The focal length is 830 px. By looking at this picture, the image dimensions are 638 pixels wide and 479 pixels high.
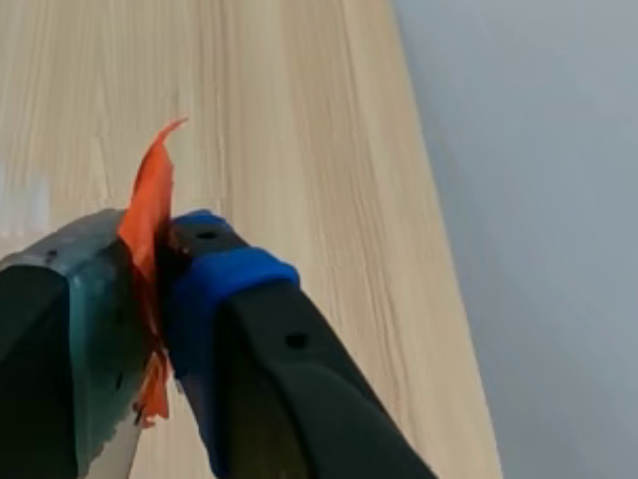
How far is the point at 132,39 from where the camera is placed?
62.0cm

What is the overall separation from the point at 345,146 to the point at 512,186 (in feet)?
1.174

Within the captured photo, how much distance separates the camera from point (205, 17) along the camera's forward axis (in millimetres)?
684

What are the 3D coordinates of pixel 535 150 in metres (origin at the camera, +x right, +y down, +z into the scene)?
(0.244, -0.102, 0.967)

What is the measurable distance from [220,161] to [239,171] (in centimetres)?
1.7

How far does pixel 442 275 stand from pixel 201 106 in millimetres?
244

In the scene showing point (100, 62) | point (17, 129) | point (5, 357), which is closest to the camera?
point (5, 357)

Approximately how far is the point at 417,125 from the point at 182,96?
26.1 cm

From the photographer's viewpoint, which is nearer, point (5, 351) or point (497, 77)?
point (5, 351)

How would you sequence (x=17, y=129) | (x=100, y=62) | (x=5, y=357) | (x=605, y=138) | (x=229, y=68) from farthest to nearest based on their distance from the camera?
(x=605, y=138) > (x=229, y=68) > (x=100, y=62) > (x=17, y=129) > (x=5, y=357)

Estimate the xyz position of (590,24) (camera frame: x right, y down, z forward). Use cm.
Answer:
(27.4, -22.0, 86.5)

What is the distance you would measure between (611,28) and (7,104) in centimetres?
61.4

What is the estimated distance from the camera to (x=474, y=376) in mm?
663

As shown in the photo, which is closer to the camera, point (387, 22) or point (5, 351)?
point (5, 351)

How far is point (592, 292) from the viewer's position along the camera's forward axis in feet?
3.417

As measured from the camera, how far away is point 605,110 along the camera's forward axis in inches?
35.84

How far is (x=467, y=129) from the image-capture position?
98.6 centimetres

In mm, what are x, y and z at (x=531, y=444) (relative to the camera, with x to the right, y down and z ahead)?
(302, 294, 1223)

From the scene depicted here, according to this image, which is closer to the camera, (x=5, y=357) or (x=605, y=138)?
(x=5, y=357)

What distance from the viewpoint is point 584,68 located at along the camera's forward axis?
2.933 ft

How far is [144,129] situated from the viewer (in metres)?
0.580

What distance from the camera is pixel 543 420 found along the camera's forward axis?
3.903ft

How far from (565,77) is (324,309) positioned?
45.7cm
